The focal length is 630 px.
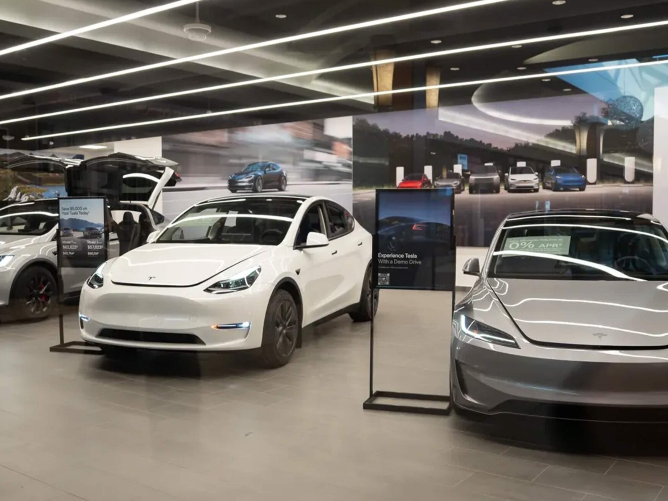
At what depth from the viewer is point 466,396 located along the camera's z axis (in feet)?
11.0

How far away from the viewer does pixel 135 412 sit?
4.00 m

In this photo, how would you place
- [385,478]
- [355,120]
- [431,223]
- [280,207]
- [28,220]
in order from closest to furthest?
[385,478] → [431,223] → [280,207] → [28,220] → [355,120]

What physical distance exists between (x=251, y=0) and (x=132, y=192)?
9.82 feet

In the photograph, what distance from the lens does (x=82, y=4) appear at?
8.70 m

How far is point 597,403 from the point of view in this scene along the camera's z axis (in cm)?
300

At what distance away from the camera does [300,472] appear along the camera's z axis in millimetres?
3021

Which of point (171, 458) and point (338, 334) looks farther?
point (338, 334)

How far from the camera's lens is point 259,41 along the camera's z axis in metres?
9.90

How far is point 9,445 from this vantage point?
11.2ft

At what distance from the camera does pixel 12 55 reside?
33.3ft

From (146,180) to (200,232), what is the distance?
2.75 m

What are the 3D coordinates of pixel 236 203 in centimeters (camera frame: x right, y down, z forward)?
(-92, -45, 596)

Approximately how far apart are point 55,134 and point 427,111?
8499mm

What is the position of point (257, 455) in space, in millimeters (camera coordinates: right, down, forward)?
(-394, 1053, 3252)

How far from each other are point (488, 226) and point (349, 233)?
512 centimetres

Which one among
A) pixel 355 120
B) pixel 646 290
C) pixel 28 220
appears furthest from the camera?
pixel 355 120

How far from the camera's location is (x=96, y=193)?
324 inches

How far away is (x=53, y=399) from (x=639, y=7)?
7948 millimetres

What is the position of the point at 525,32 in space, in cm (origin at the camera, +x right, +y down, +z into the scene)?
(276, -314, 903)

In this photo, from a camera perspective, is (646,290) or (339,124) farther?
(339,124)

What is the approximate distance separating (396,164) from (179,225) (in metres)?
6.76

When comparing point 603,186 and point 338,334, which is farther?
point 603,186
